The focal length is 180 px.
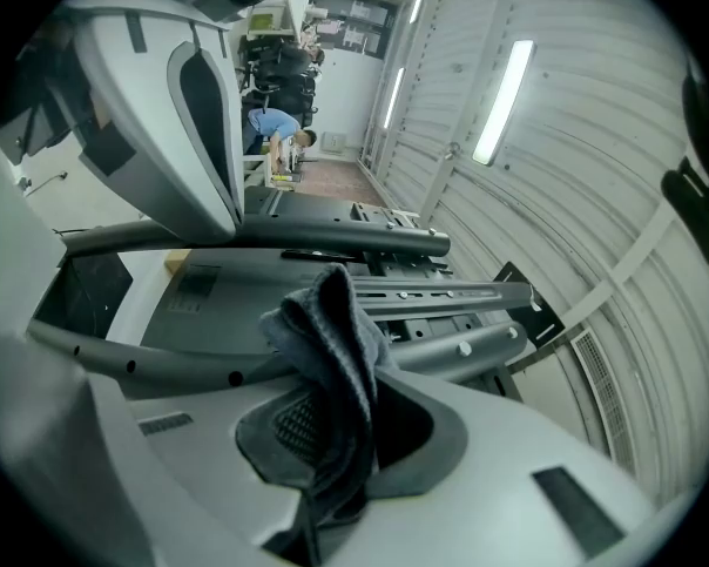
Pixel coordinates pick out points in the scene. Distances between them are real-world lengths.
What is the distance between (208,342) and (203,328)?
0.074ft

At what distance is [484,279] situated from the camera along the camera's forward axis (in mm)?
1519

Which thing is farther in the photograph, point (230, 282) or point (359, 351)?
point (230, 282)

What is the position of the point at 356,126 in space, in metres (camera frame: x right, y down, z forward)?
(0.047, -4.136, 3.735)

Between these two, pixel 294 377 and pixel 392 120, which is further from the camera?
pixel 392 120

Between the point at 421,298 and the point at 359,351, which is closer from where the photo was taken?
the point at 359,351

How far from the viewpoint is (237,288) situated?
0.778 ft

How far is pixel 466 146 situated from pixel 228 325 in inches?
101.48

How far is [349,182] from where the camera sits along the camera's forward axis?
11.020 feet

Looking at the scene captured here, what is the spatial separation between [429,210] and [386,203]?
2.898ft

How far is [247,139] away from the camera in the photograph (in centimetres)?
145.7

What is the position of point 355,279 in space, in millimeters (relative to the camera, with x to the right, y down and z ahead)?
(1, -5, 242)

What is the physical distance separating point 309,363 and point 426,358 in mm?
102

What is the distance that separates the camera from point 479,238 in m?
1.57

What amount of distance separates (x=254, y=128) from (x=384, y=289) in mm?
2394

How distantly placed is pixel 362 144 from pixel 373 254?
17.513 ft

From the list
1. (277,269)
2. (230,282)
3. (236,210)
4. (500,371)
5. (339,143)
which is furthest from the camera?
(339,143)

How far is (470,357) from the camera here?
14.2 centimetres

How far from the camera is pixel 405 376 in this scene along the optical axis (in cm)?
8.7

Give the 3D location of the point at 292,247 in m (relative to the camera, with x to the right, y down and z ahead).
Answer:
(-0.091, -0.053, 0.249)

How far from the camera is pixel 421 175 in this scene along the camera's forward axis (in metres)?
2.43

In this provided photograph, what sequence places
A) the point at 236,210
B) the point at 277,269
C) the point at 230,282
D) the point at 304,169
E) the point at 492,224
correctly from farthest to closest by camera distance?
the point at 304,169, the point at 492,224, the point at 277,269, the point at 230,282, the point at 236,210

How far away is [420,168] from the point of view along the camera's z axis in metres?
2.43
